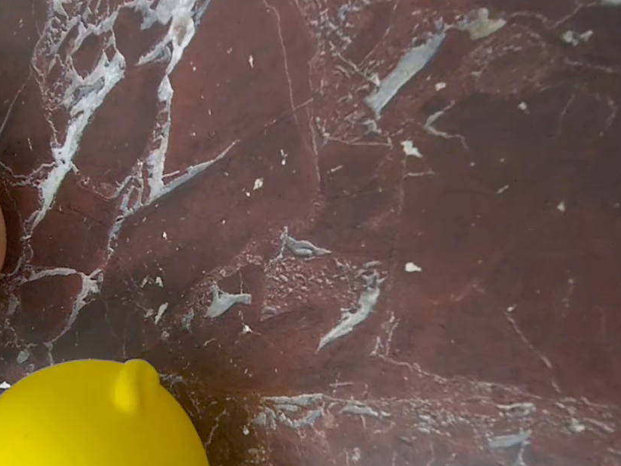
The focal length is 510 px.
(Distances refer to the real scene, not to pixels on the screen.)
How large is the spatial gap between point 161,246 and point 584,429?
0.610 feet

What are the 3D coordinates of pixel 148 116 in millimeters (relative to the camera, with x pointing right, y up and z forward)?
(-84, 55, 260)

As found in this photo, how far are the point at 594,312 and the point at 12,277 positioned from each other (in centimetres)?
30.5

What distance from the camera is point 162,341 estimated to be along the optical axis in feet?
0.795

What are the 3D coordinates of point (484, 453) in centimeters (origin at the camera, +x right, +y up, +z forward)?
(5.8, -7.0, 17.7)

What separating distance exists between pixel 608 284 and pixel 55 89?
0.943 feet

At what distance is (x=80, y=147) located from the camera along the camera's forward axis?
11.09 inches

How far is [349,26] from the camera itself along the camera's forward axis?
0.709 feet

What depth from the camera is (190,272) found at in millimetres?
239

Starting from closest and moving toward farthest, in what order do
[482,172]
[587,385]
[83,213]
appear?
[587,385]
[482,172]
[83,213]

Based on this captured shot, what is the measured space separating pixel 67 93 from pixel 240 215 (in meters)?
0.143

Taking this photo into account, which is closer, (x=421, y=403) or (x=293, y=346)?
(x=421, y=403)

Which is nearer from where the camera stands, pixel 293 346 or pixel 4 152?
pixel 293 346

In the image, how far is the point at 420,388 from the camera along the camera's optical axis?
0.617ft

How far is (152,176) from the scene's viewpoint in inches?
10.05

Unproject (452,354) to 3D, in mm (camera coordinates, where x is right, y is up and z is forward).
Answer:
(48, -40, 185)

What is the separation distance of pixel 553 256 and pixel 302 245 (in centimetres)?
8.9

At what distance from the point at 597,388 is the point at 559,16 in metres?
0.110

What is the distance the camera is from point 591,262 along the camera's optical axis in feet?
0.563

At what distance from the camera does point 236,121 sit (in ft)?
0.774

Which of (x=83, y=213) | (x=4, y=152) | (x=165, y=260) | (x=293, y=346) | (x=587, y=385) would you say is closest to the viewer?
(x=587, y=385)

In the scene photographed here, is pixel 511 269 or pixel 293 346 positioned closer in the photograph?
pixel 511 269

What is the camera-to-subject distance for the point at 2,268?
0.306m
